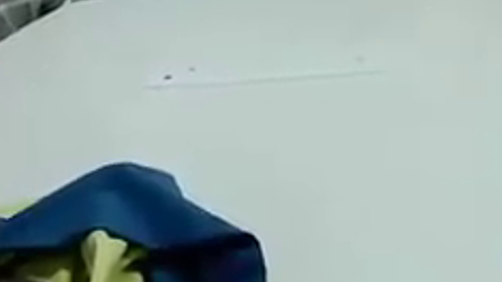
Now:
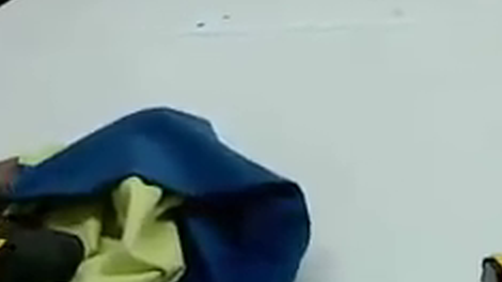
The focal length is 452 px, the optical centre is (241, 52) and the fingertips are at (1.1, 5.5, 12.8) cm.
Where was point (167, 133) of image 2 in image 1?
[131, 189]
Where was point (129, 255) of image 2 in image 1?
out of view
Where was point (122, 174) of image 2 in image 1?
[89, 227]
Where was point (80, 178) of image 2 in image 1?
[50, 231]
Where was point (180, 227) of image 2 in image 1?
[145, 277]
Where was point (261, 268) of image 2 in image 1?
out of view
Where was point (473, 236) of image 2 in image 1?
[439, 273]
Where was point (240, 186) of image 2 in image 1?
[200, 239]
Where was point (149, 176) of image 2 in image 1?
[114, 230]
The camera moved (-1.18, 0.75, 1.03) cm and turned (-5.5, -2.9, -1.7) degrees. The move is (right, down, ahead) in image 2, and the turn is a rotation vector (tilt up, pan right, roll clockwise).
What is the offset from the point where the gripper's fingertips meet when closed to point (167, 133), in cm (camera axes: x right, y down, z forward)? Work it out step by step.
In image 1: (131, 189)
Lens distortion: too large to triangulate
Depth ≈ 25.8 cm
Right of the camera = (x - centre x) · depth / focal length = (167 - 241) · 25.8 / 452 = -4.2 cm
Down from the camera = (y - centre y) · depth / focal length = (133 - 52) · 25.8 / 452 = 4.6 cm
Offset = (right, down, depth) - fingertips = (-4.2, 4.6, 25.8) - (1.1, 5.5, 12.8) = (-5.3, -0.9, 13.0) cm
Between the fingers? no
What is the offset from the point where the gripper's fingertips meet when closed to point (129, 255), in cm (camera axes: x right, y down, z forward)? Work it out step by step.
In image 1: out of view, so can't triangulate
Depth ≈ 19.1 cm
Right of the camera ≈ -5.2 cm
Down from the camera ≈ 9.5 cm
Offset = (right, down, depth) - fingertips = (-5.2, 9.5, 19.1) - (1.1, 5.5, 12.8) = (-6.3, 4.0, 6.3) cm
Between the fingers? no
